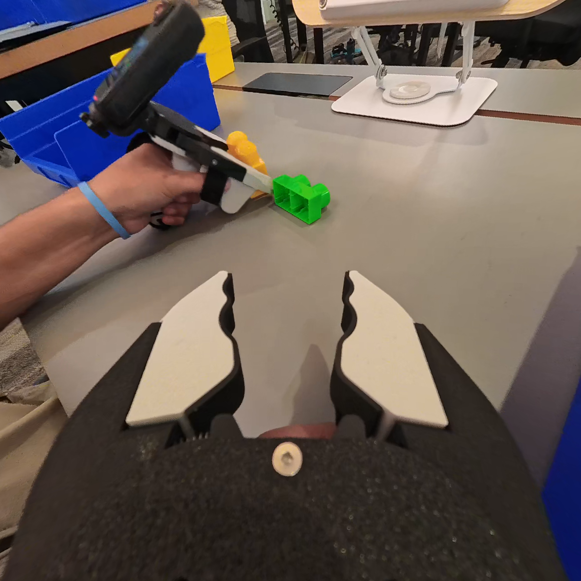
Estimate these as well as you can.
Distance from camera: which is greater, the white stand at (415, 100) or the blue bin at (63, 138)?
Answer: The white stand.
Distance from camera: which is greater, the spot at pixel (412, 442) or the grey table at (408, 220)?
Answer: The grey table at (408, 220).
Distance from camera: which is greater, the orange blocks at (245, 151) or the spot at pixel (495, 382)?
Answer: The orange blocks at (245, 151).
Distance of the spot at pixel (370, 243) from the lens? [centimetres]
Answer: 24.9 cm.
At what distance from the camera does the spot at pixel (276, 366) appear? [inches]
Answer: 7.6 in.
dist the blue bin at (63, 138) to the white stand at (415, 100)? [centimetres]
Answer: 50.0 cm.
